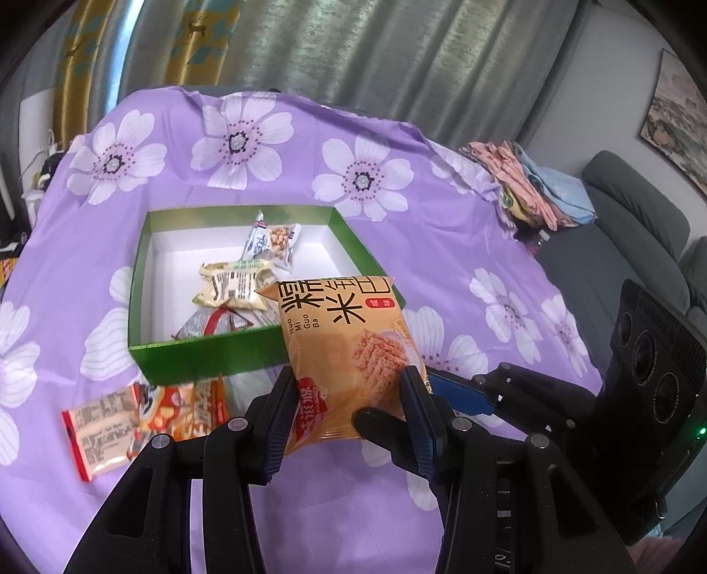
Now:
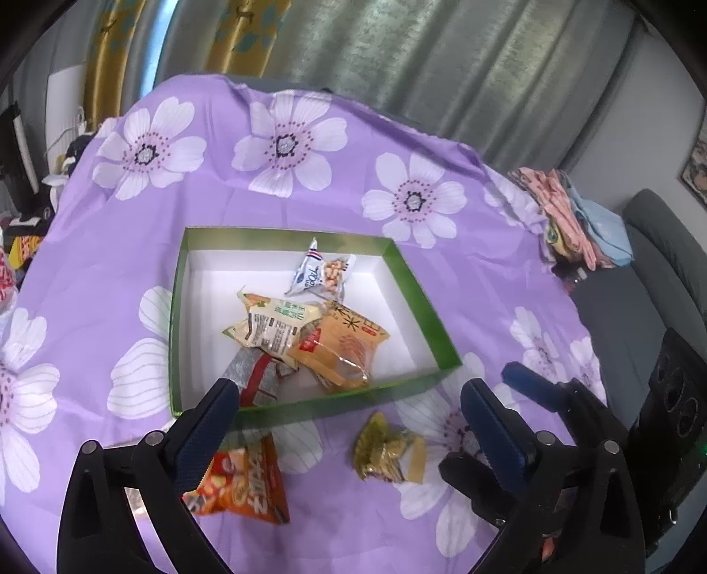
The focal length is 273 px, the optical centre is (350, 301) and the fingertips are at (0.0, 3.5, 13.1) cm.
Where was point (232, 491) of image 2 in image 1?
[182, 426]
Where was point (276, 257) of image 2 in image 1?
[230, 232]
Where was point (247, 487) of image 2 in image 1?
[193, 417]
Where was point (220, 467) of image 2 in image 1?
[170, 400]
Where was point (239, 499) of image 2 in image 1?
[187, 432]
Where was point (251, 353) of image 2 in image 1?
[208, 309]
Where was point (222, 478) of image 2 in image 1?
[170, 410]
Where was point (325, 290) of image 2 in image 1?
[273, 255]
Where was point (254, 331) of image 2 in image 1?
[220, 289]
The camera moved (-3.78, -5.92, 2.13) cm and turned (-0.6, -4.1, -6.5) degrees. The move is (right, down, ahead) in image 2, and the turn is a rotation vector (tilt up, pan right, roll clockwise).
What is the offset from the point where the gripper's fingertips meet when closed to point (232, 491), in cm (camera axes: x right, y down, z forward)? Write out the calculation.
Same point in image 1: (182, 426)
Lens distortion: too large to triangulate
Estimated depth ≈ 14.1 cm
Right of the camera ≈ -8.1 cm
Down from the camera ≈ 13.1 cm
Offset = (right, down, depth) − fingertips = (-8.1, 13.1, 14.1) − (0.0, 3.5, 13.1) = (-8.1, 9.6, 1.0) cm
Between the fingers? no
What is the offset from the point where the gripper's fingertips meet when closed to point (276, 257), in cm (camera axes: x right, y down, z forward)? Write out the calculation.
Same point in image 1: (230, 232)
Lens distortion: too large to triangulate
Estimated depth ≈ 32.6 cm
Right of the camera ≈ -9.2 cm
Down from the camera ≈ -5.6 cm
Offset = (right, down, depth) − fingertips = (-9.2, -5.6, 32.6) − (0.0, 3.5, 13.1) = (-9.2, -9.1, 19.5) cm
Between the fingers? no
